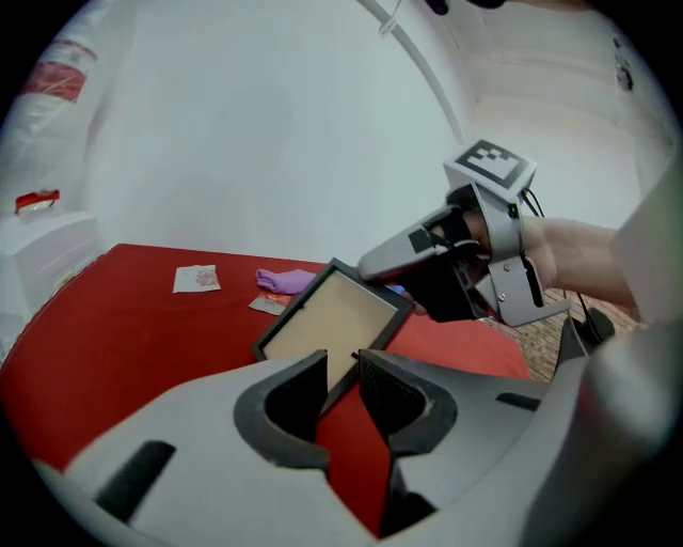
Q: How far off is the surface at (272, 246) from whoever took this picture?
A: 51.9 centimeters
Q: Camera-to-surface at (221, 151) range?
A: 31.6 centimeters
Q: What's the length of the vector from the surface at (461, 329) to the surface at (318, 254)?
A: 57.6 centimeters
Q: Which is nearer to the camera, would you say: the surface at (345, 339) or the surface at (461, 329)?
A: the surface at (345, 339)
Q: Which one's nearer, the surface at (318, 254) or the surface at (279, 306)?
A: the surface at (279, 306)
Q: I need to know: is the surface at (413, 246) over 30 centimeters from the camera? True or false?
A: false
